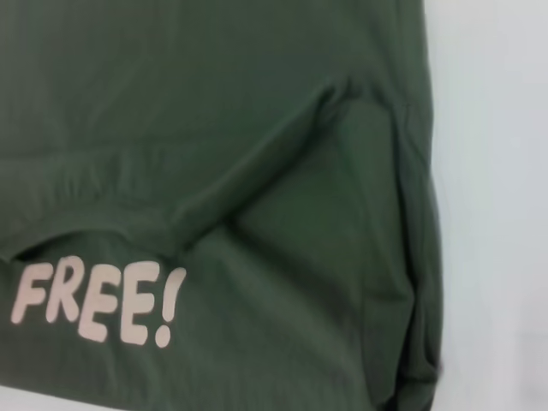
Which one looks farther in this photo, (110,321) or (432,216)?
(110,321)

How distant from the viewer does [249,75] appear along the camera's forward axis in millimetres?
357

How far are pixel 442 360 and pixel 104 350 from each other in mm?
230

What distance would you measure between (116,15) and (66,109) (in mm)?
92

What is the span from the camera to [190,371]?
12.63 inches

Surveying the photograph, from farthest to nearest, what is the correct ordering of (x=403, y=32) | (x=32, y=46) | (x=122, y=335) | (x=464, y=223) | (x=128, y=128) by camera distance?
1. (x=32, y=46)
2. (x=128, y=128)
3. (x=122, y=335)
4. (x=403, y=32)
5. (x=464, y=223)

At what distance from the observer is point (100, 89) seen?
439 mm

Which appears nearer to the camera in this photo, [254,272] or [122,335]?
[254,272]

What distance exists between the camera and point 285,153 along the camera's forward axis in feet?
0.983

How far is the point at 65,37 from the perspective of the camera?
48.4 centimetres

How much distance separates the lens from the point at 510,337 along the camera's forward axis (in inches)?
9.50

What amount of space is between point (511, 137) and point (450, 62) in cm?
5.6

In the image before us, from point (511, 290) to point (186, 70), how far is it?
27.0 centimetres

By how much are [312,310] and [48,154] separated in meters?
0.294

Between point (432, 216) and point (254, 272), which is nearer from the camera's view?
point (432, 216)

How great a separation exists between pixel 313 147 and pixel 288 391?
0.141m

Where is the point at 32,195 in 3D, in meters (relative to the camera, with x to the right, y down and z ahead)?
(-0.211, -0.009, 0.449)

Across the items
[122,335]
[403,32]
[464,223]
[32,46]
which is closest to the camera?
[464,223]

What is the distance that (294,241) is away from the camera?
304mm

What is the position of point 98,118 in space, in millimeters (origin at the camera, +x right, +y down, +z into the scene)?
(-149, -73, 431)

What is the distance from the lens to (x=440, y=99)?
0.286 m

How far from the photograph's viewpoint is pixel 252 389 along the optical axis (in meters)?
0.297

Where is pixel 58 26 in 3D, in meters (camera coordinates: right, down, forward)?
(-0.208, -0.170, 0.494)
